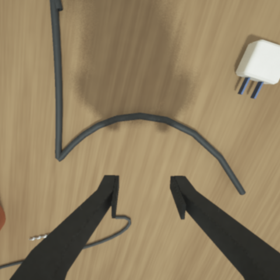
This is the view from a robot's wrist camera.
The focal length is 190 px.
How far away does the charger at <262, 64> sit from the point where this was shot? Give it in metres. Roughly 0.161 metres from the viewpoint.
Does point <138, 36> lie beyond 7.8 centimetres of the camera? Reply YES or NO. YES.
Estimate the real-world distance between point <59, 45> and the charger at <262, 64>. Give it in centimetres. Looks like 17.8 centimetres.
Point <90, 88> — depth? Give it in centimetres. 18.5 centimetres, roughly.
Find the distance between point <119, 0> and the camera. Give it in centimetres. Maybe 16.2 centimetres.
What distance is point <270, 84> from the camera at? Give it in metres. 0.185 metres.
